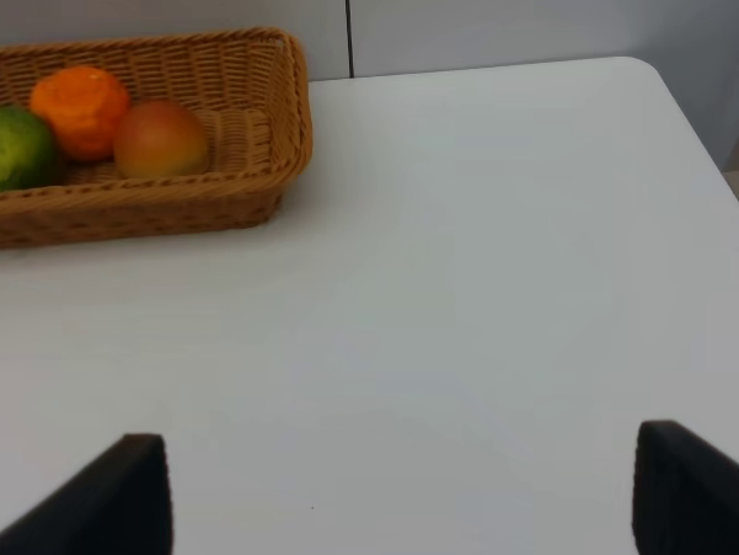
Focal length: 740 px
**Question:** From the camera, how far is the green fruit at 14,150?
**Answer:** 52 cm or so.

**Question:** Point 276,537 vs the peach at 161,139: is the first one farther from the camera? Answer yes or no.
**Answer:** No.

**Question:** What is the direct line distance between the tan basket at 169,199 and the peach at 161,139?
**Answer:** It comes to 7 cm.

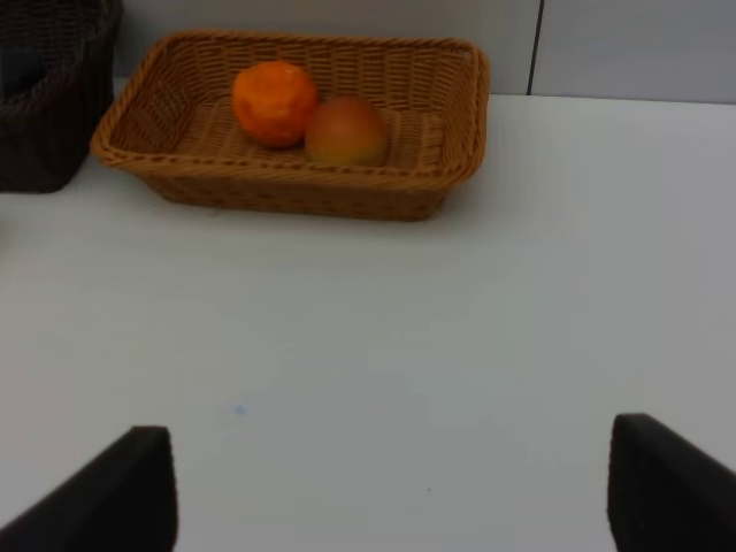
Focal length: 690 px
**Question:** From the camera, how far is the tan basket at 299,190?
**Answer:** 53 cm or so.

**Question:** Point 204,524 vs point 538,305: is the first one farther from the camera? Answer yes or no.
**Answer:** No.

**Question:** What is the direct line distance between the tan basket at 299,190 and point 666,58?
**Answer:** It comes to 36 cm.

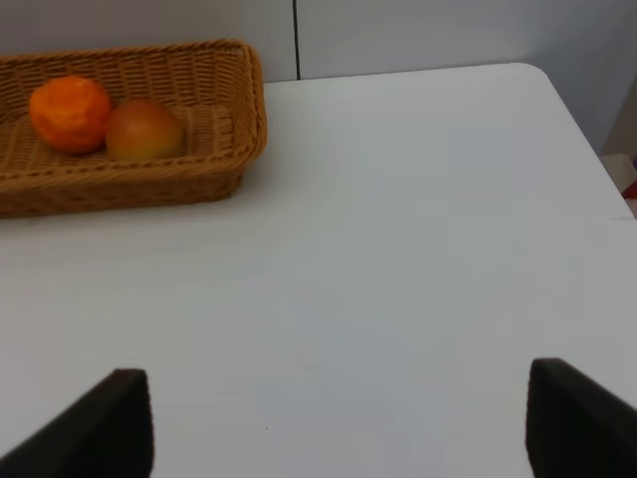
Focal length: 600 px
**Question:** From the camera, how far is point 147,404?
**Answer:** 12 cm or so.

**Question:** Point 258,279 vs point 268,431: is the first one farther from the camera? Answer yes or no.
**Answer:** Yes.

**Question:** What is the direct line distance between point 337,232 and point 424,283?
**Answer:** It comes to 9 cm.

